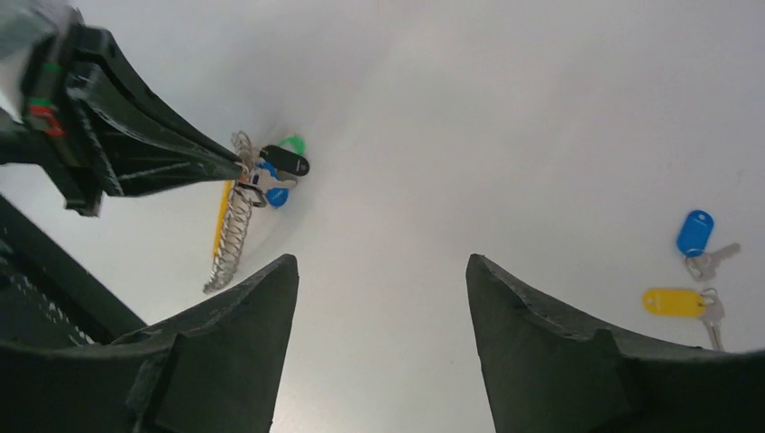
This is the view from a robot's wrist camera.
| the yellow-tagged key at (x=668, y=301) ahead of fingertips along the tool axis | 7.0 centimeters |
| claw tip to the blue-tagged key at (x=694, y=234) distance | 34.5 centimeters |
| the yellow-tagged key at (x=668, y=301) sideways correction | right by 24.8 centimeters |
